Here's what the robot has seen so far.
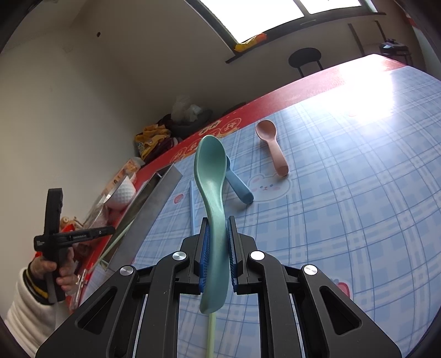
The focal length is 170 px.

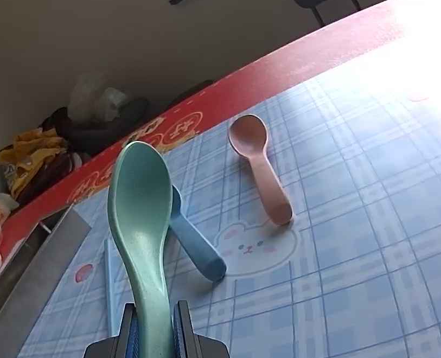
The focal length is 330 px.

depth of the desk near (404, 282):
13.3 cm.
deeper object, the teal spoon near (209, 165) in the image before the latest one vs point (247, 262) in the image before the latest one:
The teal spoon near (209, 165) in the image before the latest one.
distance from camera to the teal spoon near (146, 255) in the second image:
12.6 cm.
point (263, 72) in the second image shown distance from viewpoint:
48.1 cm.
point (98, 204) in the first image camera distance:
62.3 cm.
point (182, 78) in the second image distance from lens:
128.4 cm.
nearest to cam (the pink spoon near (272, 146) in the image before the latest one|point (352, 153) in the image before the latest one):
Point (352, 153) in the image before the latest one.
